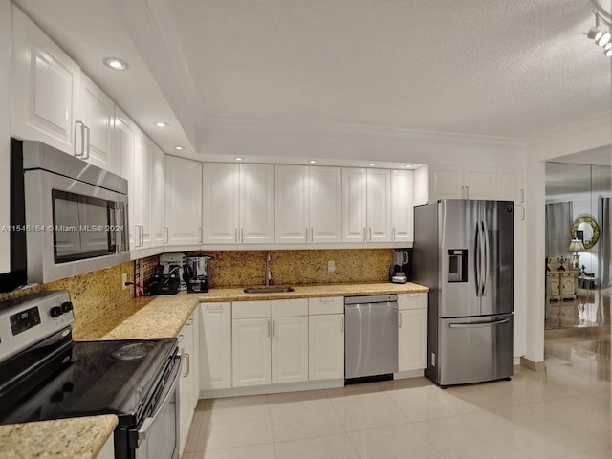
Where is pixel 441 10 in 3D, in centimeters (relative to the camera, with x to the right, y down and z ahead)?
(63, -102, 155)

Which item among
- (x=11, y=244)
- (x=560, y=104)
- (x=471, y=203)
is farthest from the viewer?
(x=471, y=203)

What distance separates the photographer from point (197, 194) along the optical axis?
3.24m

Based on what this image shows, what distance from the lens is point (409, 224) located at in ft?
12.1

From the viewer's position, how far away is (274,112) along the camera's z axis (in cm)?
288

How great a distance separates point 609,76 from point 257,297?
307cm

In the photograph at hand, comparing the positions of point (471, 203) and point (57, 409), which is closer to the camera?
point (57, 409)

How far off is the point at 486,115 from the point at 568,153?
1029 mm

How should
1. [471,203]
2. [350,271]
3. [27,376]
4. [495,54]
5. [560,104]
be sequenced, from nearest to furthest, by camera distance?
1. [27,376]
2. [495,54]
3. [560,104]
4. [471,203]
5. [350,271]

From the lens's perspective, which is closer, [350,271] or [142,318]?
[142,318]

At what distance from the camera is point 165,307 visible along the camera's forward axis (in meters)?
2.57

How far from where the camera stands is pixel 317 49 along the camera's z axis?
6.16 feet

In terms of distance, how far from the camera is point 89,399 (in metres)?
1.20

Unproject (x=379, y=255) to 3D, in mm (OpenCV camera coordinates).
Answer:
(871, 313, 3934)

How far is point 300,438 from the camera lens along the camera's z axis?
2.42 meters

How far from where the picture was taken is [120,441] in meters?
1.12

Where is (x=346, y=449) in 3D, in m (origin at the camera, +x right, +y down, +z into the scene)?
(0.28, 1.53, 2.29)

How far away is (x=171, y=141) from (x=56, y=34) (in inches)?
56.1

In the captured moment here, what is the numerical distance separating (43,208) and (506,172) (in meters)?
4.04

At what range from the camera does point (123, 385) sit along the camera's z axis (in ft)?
4.28

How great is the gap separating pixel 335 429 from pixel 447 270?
1.75 meters

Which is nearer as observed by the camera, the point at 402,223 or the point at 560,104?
the point at 560,104

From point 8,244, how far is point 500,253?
3675 millimetres
